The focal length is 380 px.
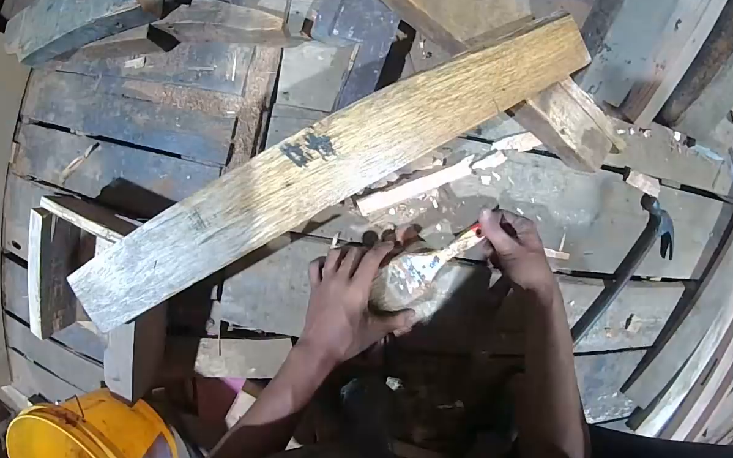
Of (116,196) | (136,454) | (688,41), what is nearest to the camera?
(688,41)

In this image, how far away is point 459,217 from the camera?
550mm

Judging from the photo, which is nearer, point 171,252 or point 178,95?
point 171,252

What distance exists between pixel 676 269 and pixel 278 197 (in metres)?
0.750

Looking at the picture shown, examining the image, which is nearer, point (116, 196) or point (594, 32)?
point (594, 32)

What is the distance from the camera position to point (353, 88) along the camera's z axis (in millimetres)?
473

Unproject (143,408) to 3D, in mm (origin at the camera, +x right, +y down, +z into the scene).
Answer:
(-395, 331, 528)

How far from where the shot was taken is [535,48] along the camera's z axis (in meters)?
0.387

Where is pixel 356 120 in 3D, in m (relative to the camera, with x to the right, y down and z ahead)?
(-0.011, -0.111, 0.376)

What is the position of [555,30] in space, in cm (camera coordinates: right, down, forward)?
(24.0, -24.6, 38.4)

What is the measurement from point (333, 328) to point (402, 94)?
0.899 feet

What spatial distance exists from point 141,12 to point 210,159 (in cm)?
24.6

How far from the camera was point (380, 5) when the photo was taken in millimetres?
445

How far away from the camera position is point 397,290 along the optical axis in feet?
1.570

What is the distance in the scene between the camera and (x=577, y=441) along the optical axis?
0.325m

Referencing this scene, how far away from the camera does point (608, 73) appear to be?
41.5 centimetres

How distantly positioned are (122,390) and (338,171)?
447 mm

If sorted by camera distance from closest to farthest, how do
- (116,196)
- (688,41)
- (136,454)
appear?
(688,41), (136,454), (116,196)

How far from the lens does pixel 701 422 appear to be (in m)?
0.604

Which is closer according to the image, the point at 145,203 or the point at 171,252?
the point at 171,252

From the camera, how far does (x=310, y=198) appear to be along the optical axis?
389 millimetres

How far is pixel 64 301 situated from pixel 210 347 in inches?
10.74

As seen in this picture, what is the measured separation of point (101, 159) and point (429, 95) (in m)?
0.538
